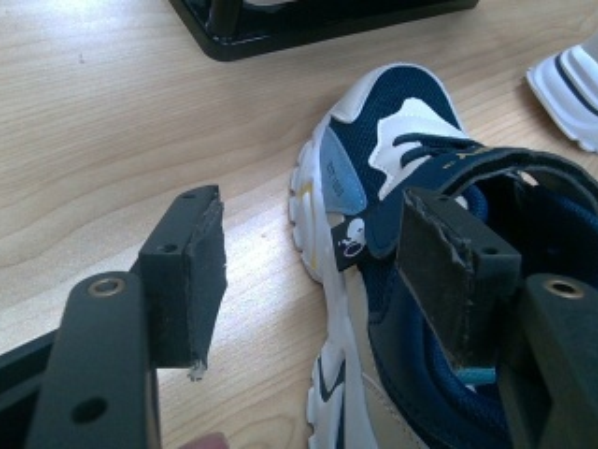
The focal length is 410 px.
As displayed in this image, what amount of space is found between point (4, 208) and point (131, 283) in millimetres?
134

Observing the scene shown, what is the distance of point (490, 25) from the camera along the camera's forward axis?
357 millimetres

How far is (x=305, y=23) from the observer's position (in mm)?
265

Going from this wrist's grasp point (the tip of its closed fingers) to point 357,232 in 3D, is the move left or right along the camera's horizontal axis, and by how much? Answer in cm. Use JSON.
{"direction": "right", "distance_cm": 1.9}

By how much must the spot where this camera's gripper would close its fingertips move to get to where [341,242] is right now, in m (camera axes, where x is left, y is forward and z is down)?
(-0.014, 0.041, 0.011)

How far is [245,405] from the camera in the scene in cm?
16.1

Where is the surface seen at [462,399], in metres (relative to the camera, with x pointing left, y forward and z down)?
(-0.037, 0.093, 0.040)

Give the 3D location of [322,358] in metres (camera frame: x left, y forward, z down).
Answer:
(-0.010, 0.168, 0.055)

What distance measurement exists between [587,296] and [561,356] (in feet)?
0.06

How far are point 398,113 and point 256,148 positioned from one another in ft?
0.25

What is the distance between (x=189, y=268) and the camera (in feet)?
0.26

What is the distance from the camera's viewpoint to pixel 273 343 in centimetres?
17.5

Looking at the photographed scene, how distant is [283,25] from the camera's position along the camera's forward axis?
257 mm

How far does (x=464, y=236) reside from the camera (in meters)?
0.08

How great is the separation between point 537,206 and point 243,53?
0.604 ft

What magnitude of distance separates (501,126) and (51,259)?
0.957 ft

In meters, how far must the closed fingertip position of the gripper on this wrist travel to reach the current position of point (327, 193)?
0.07

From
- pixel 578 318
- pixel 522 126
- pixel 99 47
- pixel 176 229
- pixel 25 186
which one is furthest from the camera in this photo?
pixel 522 126

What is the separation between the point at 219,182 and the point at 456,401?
5.83 inches

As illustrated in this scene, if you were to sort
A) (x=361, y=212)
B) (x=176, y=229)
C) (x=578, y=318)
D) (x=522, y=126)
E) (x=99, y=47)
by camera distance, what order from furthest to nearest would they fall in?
(x=522, y=126) > (x=99, y=47) > (x=361, y=212) > (x=176, y=229) > (x=578, y=318)

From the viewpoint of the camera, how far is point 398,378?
11.3 cm

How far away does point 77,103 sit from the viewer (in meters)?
0.20

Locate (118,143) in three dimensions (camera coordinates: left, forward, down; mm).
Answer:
(89, 198, -40)

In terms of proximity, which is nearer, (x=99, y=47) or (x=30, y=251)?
(x=30, y=251)

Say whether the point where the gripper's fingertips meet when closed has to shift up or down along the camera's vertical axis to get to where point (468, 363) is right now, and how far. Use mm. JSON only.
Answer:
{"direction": "down", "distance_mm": 31}

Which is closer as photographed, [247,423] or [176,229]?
[176,229]

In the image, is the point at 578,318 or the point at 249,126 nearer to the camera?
the point at 578,318
